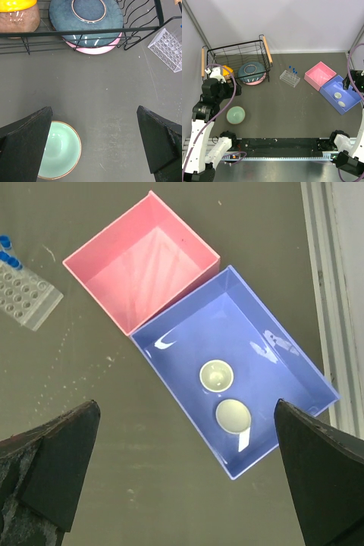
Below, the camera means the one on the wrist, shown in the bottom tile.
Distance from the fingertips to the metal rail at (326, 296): 409mm.
